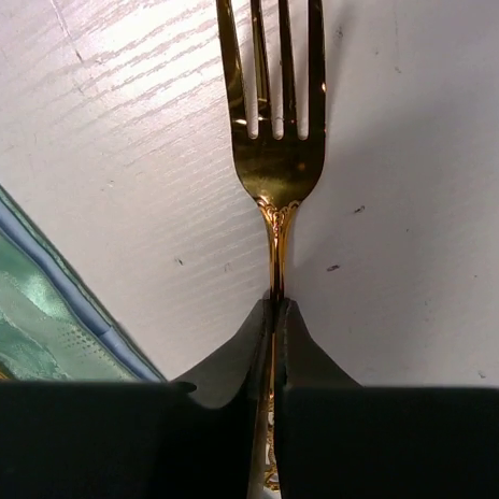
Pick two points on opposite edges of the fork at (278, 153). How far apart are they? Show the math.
Real size ≈ 2.6 cm
Opposite edges: (233, 157), (324, 151)
Size in pixels = √((324 − 233)² + (157 − 151)²) = 91 px
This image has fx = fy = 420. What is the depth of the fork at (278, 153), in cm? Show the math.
Depth = focal length × real size ÷ size in pixels = 420 × 2.6 ÷ 91 = 12.0 cm
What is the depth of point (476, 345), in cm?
15.3
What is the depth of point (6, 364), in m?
0.16
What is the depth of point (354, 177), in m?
0.12
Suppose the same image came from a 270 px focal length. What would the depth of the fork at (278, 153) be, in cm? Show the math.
Depth = focal length × real size ÷ size in pixels = 270 × 2.6 ÷ 91 = 7.7 cm
